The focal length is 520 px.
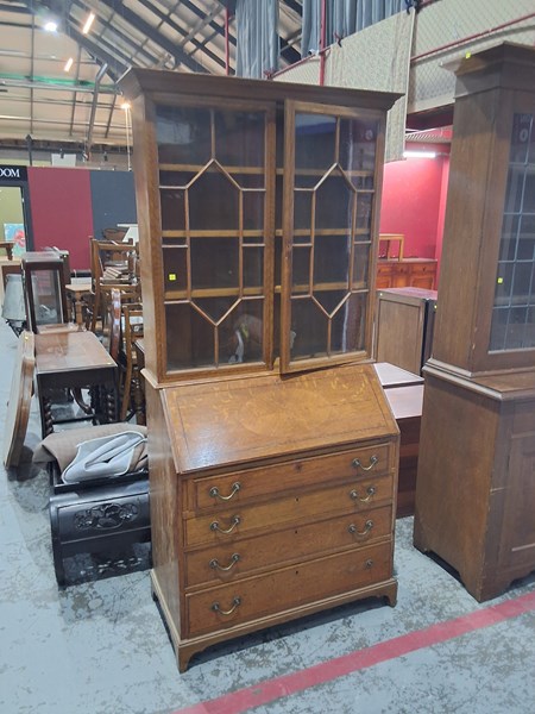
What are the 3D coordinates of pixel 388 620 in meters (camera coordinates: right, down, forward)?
(0.50, 1.09, 2.14)

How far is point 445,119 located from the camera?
425cm

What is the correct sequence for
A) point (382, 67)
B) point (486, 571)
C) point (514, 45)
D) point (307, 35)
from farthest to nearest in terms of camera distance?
point (307, 35) > point (382, 67) > point (486, 571) > point (514, 45)

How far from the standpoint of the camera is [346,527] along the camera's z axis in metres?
2.08

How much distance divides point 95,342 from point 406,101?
2.90 metres

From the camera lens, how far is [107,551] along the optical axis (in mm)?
2561

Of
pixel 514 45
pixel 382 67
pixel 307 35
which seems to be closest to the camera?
pixel 514 45

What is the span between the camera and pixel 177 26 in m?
8.08

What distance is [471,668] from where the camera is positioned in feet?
6.29

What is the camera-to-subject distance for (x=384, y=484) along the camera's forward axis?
212 cm

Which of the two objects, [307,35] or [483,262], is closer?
[483,262]

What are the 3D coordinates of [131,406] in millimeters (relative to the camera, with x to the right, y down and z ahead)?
(-1117, 405, 4266)

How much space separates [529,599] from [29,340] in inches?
130

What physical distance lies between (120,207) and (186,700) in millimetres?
10541

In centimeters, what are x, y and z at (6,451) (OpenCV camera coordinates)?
(-167, 60, 332)

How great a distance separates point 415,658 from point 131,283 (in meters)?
4.78

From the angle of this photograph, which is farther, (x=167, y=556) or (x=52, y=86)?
(x=52, y=86)

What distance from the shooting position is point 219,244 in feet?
6.44

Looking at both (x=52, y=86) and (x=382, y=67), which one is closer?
(x=382, y=67)

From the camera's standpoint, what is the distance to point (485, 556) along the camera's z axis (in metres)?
2.20

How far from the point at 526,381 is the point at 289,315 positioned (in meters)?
1.05

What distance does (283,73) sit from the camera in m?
5.66

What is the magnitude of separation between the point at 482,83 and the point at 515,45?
161 mm
